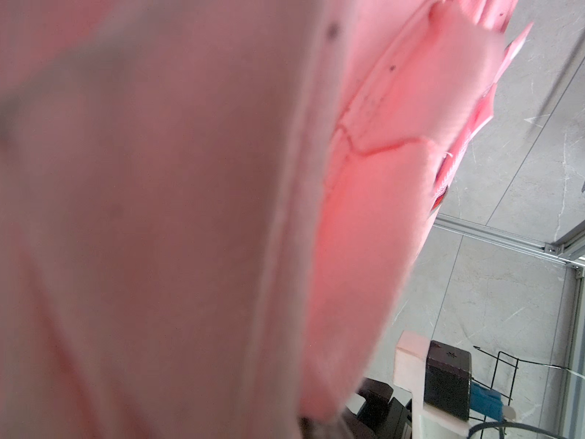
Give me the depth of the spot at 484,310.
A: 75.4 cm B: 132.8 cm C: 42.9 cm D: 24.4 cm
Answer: A
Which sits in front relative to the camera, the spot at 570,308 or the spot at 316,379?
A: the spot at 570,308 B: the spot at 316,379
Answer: B
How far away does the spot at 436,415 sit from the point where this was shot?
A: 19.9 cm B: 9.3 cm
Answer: A
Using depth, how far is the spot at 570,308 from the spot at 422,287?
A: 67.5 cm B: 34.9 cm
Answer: B
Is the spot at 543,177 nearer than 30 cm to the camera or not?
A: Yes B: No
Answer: B
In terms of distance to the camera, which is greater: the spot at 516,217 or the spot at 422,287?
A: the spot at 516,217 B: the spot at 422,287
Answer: B
